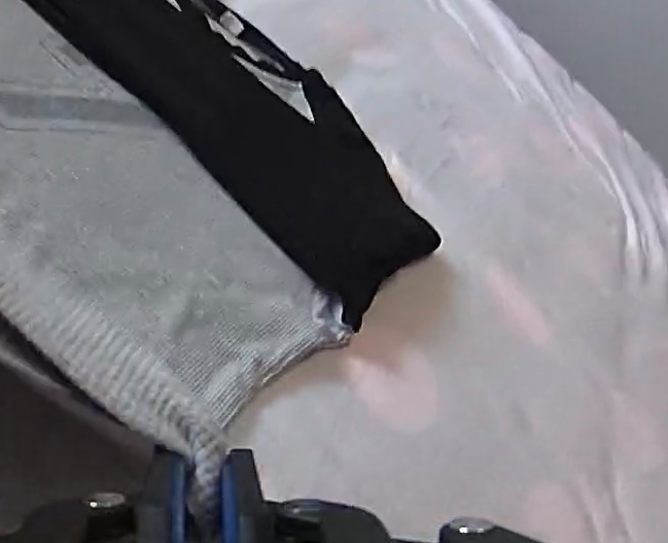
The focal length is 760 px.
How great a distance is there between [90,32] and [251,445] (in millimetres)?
283

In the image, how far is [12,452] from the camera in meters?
0.281

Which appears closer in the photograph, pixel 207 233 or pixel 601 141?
pixel 207 233

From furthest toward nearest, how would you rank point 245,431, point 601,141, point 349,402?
point 601,141, point 349,402, point 245,431

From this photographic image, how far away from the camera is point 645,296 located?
2.577 feet

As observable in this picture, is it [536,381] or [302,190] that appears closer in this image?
[302,190]

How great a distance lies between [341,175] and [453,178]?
169 mm

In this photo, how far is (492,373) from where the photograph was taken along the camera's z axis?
51.6 centimetres

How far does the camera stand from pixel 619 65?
71.95 inches

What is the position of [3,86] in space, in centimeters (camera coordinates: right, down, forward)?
(-18.4, -10.7, 39.9)

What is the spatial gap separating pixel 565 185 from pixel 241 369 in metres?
0.547

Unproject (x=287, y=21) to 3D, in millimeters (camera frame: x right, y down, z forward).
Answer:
(-36, -220, 655)

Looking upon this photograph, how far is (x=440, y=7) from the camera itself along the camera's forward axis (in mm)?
950

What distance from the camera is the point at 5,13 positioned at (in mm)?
436

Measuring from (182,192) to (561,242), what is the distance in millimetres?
415

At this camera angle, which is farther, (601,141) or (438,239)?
(601,141)

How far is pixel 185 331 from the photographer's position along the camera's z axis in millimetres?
377

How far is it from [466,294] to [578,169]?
410 millimetres

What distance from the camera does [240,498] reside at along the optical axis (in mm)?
110

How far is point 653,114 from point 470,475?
1674 millimetres

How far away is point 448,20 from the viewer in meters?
0.935

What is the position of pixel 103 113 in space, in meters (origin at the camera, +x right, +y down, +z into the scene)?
(-0.134, -0.094, 0.435)

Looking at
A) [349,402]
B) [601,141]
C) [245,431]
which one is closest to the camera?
[245,431]
